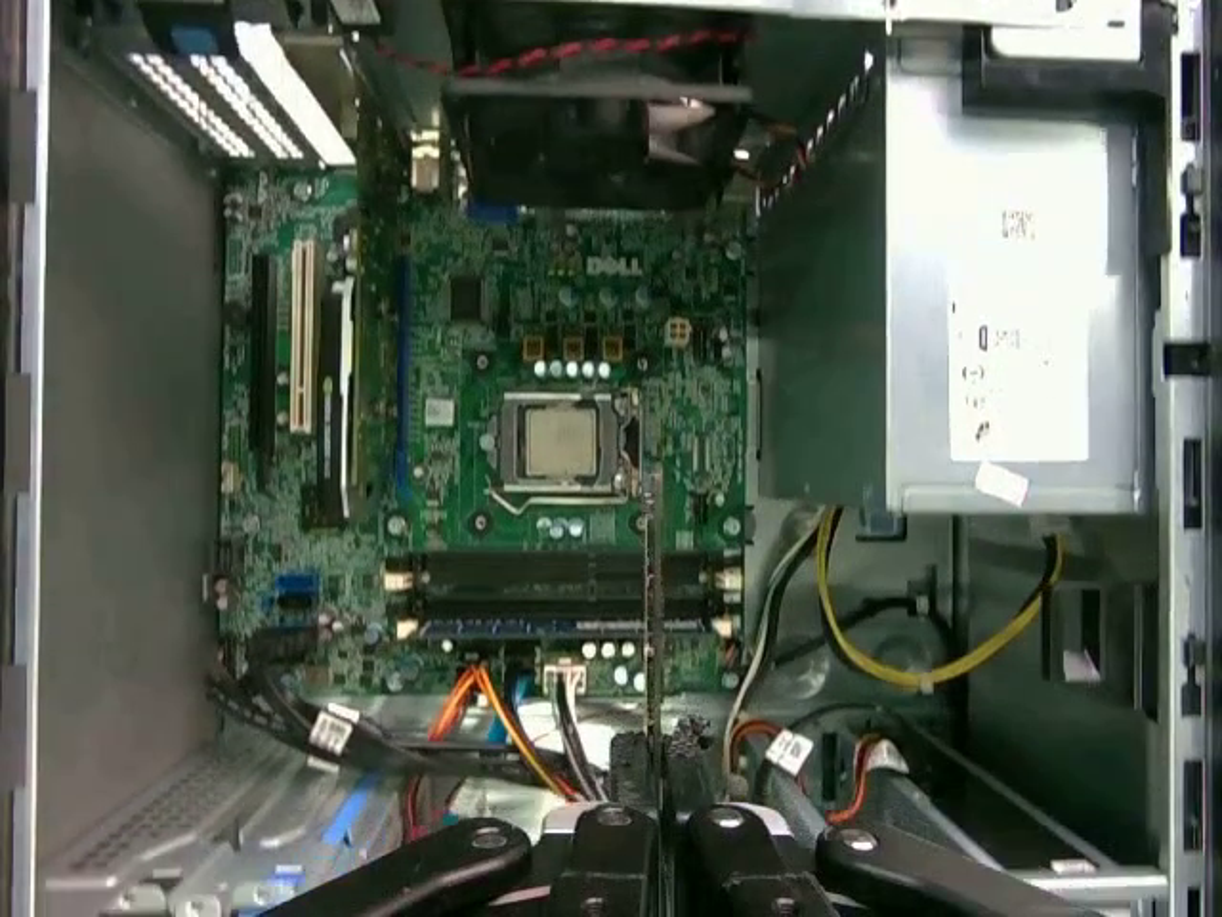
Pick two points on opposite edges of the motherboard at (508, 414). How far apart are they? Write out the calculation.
Physical size ≈ 24.4 cm
Opposite edges: (222, 404), (745, 423)
Size in the image = √((745 − 222)² + (423 − 404)²) = 523 px
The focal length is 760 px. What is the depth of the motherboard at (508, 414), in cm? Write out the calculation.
Distance from the camera = focal length × physical size ÷ size in the image = 760 × 24.4 ÷ 523 = 35.5 cm
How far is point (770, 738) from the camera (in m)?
0.330
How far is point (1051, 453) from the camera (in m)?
0.223
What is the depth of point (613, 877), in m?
0.100
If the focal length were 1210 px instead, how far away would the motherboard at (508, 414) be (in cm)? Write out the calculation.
Distance from the camera = focal length × physical size ÷ size in the image = 1210 × 24.4 ÷ 523 = 56.5 cm
